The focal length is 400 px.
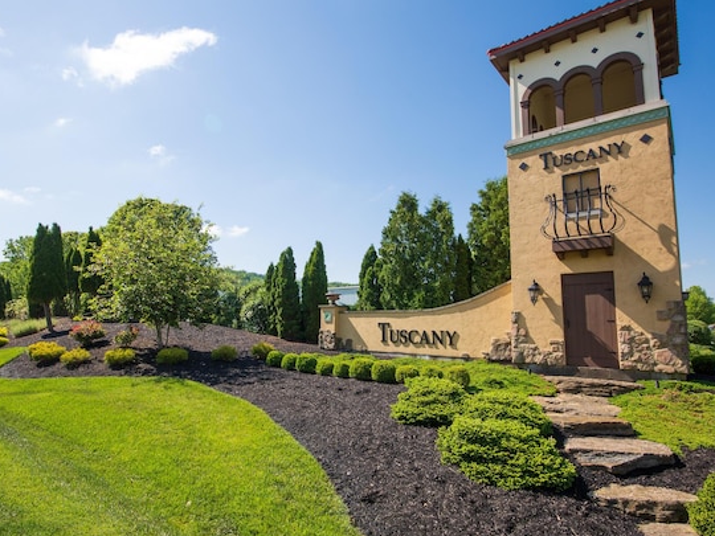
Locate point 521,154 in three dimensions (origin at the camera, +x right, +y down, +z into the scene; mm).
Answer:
(4341, -3011, 10652)

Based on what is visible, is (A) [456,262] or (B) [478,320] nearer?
(B) [478,320]

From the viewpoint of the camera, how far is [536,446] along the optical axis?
4.43 m

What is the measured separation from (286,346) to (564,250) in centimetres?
968

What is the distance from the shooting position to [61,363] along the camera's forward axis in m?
11.6

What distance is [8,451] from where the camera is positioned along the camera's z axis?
545 cm

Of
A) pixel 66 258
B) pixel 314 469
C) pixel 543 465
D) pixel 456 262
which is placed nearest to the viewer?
pixel 543 465

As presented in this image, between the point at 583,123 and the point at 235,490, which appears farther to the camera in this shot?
the point at 583,123

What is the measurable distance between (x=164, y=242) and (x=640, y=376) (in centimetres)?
1301

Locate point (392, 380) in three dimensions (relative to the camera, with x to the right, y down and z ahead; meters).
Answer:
(0.76, 2.44, 8.62)

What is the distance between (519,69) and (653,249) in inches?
233

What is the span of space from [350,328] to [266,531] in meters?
9.92

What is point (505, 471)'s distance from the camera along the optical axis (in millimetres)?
4229

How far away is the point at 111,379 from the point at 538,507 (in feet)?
31.5

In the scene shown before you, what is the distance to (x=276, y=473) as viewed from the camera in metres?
4.86

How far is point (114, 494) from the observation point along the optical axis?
15.2 ft

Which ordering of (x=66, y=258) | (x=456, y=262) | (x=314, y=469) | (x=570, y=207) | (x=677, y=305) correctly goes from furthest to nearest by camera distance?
(x=66, y=258) > (x=456, y=262) > (x=570, y=207) > (x=677, y=305) > (x=314, y=469)

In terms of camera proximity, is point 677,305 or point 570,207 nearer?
point 677,305

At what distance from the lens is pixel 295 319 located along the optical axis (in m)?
17.4

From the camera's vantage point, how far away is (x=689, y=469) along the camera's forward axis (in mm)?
4614

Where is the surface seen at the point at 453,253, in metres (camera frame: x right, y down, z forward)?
(4.07, -0.60, 16.99)

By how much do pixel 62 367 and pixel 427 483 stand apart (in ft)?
37.7

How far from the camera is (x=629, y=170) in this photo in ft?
30.1
